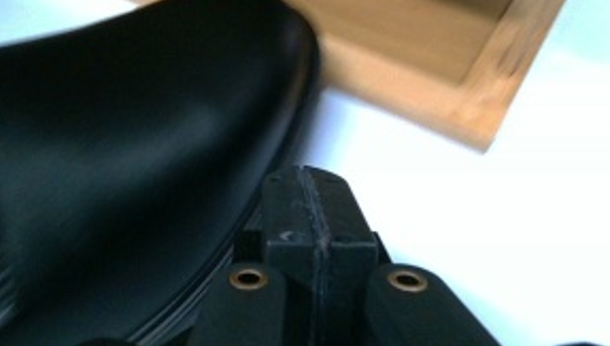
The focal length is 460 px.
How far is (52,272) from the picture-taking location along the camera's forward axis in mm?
115

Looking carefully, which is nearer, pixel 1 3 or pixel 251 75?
pixel 251 75

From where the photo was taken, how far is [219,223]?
12.7cm

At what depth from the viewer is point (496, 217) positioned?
0.169 meters

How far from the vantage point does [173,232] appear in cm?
11.5

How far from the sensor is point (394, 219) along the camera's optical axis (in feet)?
0.550

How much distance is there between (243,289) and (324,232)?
0.061ft

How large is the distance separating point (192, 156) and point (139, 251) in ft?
0.095

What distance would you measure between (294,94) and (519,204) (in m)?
0.089

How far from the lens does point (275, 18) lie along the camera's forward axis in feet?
0.569

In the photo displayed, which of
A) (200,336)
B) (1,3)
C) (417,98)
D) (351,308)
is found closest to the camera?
(200,336)

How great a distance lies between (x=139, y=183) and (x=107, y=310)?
41 mm

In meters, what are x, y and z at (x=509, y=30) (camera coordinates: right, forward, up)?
(0.089, 0.212, 0.063)

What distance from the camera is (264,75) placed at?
0.520ft

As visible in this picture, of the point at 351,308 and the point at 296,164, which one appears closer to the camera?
the point at 351,308

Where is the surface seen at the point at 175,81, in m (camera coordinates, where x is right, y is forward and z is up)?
(-0.042, 0.146, 0.030)

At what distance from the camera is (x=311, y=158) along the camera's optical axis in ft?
0.596

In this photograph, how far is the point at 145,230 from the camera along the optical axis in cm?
12.0

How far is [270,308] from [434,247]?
10.9cm

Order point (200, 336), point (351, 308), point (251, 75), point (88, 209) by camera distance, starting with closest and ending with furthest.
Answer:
point (200, 336), point (351, 308), point (88, 209), point (251, 75)

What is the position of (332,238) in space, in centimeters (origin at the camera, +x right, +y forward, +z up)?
(0.4, 7.9, -1.1)

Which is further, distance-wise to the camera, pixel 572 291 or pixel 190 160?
pixel 572 291

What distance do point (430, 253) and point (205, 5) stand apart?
4.79 inches
